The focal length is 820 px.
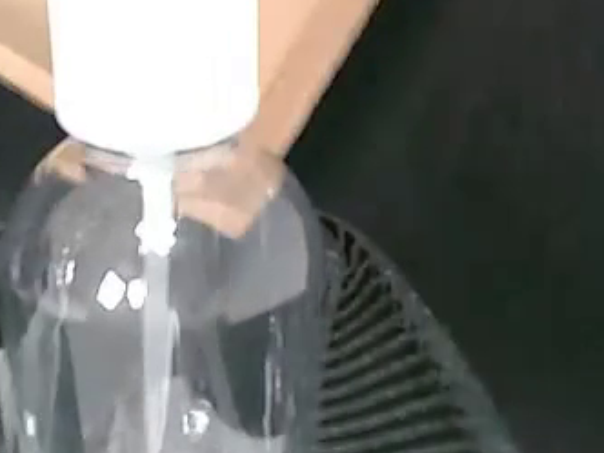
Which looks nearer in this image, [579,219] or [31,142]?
[31,142]

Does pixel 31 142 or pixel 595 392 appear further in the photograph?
pixel 595 392

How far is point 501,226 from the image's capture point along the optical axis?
288 millimetres

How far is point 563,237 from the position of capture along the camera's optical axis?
0.294 meters

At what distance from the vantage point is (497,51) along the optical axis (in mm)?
284

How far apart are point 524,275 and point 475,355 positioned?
0.031 metres

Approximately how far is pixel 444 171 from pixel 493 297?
4.5 centimetres

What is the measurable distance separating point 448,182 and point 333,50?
77mm

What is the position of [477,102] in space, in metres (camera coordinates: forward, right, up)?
(0.283, 0.058, 0.042)

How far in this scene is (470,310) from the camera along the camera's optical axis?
0.287m

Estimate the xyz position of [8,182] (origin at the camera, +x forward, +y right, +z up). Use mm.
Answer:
(244, -90, 13)

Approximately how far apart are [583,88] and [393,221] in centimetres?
8.1

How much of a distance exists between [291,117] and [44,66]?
0.268 feet

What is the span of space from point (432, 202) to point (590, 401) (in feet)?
0.281

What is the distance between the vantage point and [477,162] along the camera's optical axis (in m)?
0.284

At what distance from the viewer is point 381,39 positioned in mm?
273

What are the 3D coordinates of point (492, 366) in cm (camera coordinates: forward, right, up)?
(29.0, 6.2, -4.5)

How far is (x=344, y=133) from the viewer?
0.892ft

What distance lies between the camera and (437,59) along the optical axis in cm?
27.9

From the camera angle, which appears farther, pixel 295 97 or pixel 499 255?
pixel 499 255

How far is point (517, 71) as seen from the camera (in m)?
0.286
